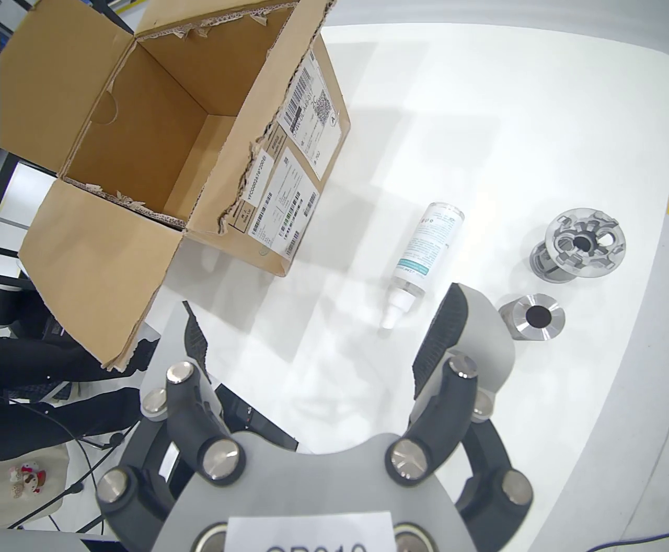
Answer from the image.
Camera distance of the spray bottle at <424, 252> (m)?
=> 0.254m
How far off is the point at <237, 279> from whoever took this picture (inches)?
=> 14.9in
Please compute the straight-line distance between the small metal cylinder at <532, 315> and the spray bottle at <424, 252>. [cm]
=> 10.5cm
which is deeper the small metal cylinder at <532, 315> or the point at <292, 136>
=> the point at <292, 136>
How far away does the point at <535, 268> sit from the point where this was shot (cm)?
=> 23.9cm
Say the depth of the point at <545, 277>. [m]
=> 0.234m
